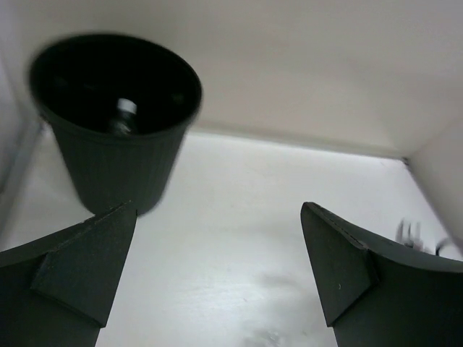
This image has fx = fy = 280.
(1) Can the hand, opened 0.5 metres, get around the bin?
Solution: yes
